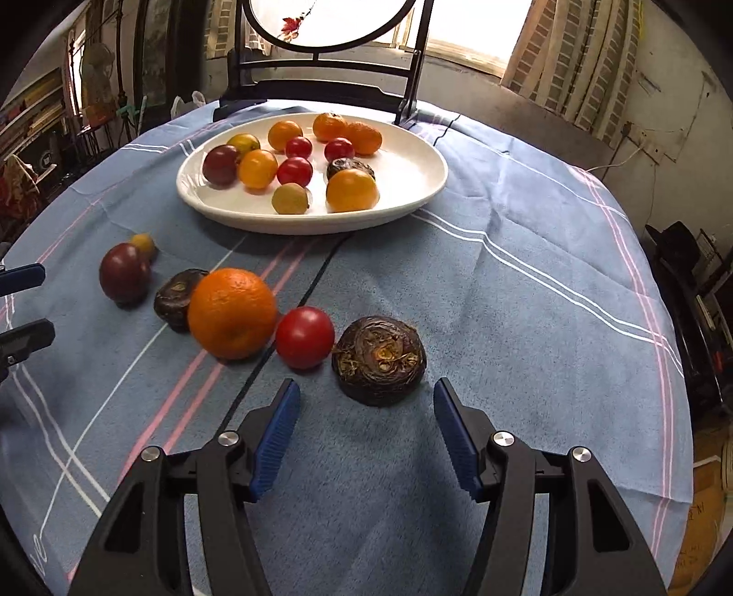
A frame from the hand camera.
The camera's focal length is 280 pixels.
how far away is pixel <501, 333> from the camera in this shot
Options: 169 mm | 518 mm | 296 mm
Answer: 169 mm
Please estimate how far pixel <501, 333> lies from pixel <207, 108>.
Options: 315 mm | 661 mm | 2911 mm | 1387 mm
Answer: 661 mm
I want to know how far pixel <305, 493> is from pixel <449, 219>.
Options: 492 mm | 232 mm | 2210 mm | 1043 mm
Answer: 232 mm
